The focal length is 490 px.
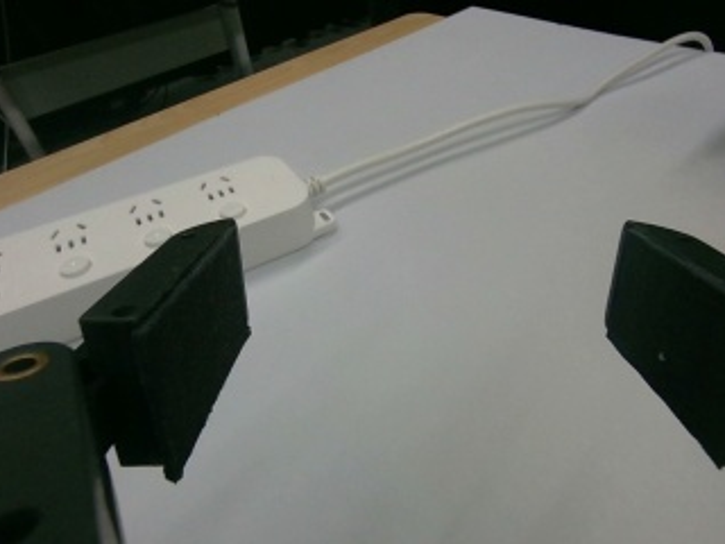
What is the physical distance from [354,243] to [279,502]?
6.24 inches

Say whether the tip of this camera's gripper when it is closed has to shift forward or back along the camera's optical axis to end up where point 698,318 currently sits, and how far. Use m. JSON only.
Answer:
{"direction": "back", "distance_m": 0.033}

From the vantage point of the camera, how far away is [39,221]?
0.353m

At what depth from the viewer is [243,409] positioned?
0.748ft

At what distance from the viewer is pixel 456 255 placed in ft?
0.960

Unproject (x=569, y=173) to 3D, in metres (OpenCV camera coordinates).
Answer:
(0.149, -0.071, 0.345)

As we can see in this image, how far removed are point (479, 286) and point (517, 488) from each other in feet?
0.369

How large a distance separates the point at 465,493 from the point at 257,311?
14.4cm

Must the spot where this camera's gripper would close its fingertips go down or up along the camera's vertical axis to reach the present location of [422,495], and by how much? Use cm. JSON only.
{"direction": "down", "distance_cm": 8.5}

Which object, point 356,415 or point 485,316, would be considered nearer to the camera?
point 356,415

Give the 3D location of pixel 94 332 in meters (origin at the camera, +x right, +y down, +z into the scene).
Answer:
(-0.038, 0.008, 0.071)

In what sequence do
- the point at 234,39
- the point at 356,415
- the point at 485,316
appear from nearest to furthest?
the point at 356,415 → the point at 485,316 → the point at 234,39

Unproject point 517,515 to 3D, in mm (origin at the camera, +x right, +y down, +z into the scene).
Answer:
(59, 92, 181)

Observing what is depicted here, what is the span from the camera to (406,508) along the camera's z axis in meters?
0.188

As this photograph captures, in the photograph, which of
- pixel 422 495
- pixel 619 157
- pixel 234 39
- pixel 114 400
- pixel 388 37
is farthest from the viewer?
pixel 234 39

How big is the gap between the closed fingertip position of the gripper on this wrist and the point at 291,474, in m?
0.131

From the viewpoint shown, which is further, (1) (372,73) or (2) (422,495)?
(1) (372,73)

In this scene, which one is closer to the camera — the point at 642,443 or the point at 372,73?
the point at 642,443

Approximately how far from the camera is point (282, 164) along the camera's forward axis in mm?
319

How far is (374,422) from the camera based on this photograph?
0.216 m

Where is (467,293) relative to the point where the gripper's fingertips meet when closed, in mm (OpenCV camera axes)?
(41, 10, 157)

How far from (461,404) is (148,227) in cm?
19.4

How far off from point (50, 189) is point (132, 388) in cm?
37.4

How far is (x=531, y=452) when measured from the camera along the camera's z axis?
0.652ft

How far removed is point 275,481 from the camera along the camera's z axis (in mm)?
201

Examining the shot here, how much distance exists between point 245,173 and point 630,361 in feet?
0.874

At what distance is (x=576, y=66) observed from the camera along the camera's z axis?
1.577ft
